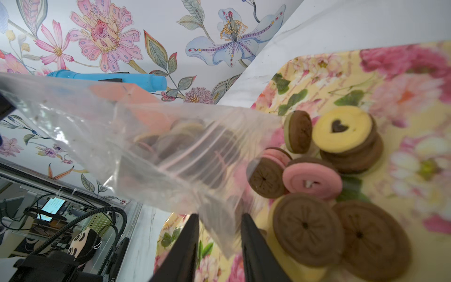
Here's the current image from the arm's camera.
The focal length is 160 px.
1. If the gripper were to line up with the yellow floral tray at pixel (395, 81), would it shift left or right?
right
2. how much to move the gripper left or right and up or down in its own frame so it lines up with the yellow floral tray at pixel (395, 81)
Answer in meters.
0.108 right, 0.072 up
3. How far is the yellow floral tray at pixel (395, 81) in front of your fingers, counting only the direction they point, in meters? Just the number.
0.040
